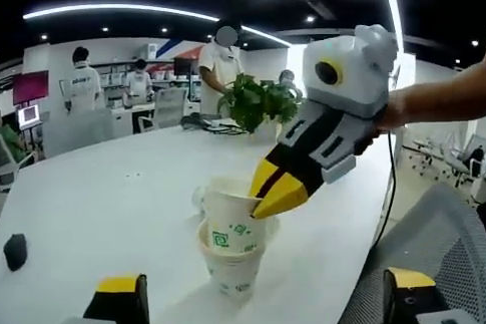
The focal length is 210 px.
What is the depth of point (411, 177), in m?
2.963
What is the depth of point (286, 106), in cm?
85.7
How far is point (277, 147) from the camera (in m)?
0.198
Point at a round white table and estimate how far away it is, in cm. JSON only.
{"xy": [119, 206], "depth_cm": 39.3}
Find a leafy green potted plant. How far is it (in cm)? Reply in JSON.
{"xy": [259, 101], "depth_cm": 80.6}
